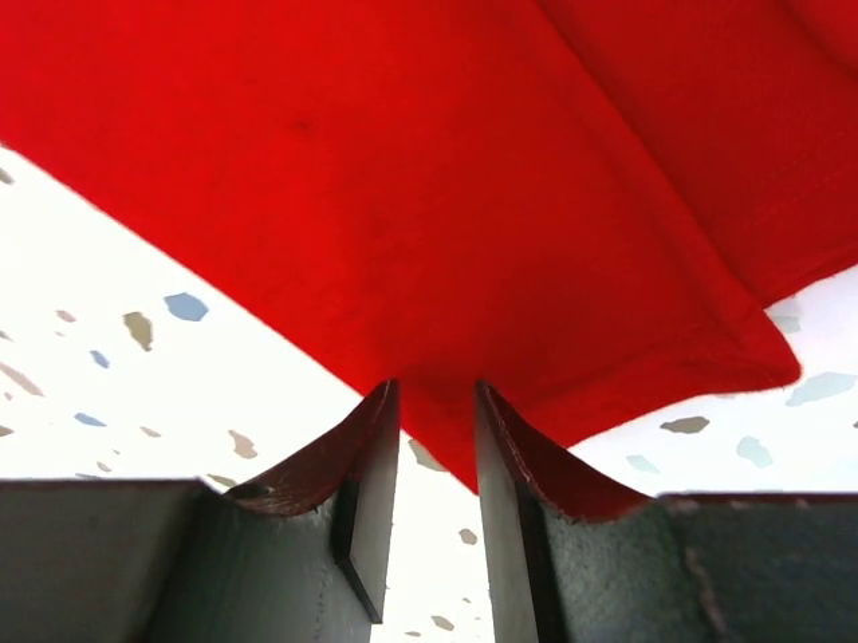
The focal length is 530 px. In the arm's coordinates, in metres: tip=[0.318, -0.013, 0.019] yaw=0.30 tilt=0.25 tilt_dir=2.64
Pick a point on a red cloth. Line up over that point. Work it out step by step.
Red cloth: pixel (553, 200)
Going straight down, the gripper lands at: (441, 367)
Offset right in the image: about 0.025 m
Offset up in the image: about 0.055 m
Image right, in the arm's axes = (cos(yaw), sin(yaw)) = (cos(0.30), sin(0.30)) = (0.955, 0.296)
Image up, in the arm's axes = (-sin(yaw), cos(yaw)) = (-0.296, 0.955)
Move = offset right * image right + offset up * image up = 0.025 * (0.955, 0.296) + 0.055 * (-0.296, 0.955) = (0.008, 0.060) m
Target = tip + move = (0.318, -0.013) + (0.008, 0.060) = (0.326, 0.047) m
Distance to move = sqrt(0.008^2 + 0.060^2) = 0.061 m
Lined up already (within 0.02 m)? 0.061 >= 0.02, so no
